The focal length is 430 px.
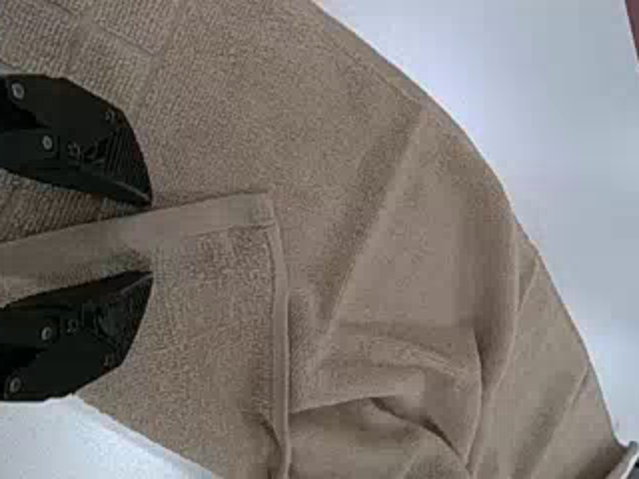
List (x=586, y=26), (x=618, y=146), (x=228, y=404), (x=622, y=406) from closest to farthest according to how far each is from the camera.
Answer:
(x=228, y=404)
(x=586, y=26)
(x=618, y=146)
(x=622, y=406)

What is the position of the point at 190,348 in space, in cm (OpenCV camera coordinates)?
(-6.7, 5.7, 22.3)

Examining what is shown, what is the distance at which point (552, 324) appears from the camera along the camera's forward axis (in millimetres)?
413

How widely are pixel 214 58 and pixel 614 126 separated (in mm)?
379

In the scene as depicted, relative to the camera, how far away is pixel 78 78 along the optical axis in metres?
0.17

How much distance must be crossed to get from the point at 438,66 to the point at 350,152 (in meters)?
0.09

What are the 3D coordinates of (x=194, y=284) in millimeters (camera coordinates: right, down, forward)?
(-64, 23, 217)

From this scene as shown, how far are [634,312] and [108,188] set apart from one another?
57.4 centimetres

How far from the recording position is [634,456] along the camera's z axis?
588mm

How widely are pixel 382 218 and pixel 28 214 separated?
19.0 centimetres

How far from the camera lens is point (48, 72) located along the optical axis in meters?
0.17

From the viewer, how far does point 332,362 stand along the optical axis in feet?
0.89

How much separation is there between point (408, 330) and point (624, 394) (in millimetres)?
415

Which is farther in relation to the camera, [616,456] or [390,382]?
[616,456]

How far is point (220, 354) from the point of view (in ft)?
0.76

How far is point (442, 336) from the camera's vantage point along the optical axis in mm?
327

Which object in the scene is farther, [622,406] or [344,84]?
[622,406]

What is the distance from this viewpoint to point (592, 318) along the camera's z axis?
1.512ft

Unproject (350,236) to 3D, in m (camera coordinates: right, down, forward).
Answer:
(0.018, -0.002, 0.262)

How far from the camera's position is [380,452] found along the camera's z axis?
287 millimetres

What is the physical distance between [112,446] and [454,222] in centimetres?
25.1

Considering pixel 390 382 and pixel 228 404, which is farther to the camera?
pixel 390 382

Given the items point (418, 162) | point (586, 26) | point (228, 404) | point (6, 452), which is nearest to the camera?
point (6, 452)
